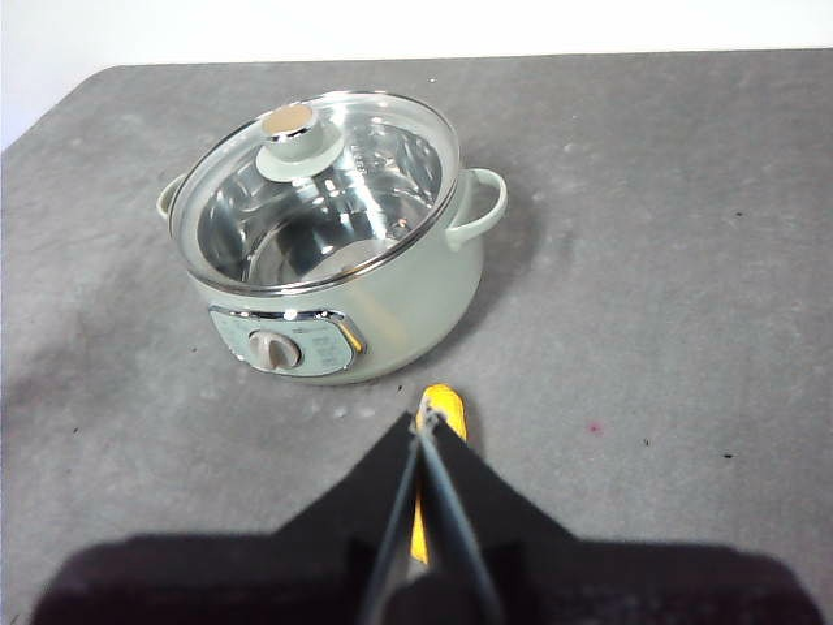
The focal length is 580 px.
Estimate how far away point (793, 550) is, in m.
0.360
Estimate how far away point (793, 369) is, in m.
0.432
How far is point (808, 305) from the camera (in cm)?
46.2
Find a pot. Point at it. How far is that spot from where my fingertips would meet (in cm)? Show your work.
Where the fingertips would meet: at (426, 423), depth ≈ 13.4 cm
Pot: at (402, 305), depth ≈ 43.0 cm
Forward = object depth - fingertip depth = 43.0 - 13.4 = 29.6 cm
Right of the fingertips ≈ -1.8 cm
Down from the fingertips ≈ -3.0 cm
Straight-line distance = √(forward² + right² + down²) = √(29.6² + (-1.8)² + (-3.0)²) = 29.8 cm
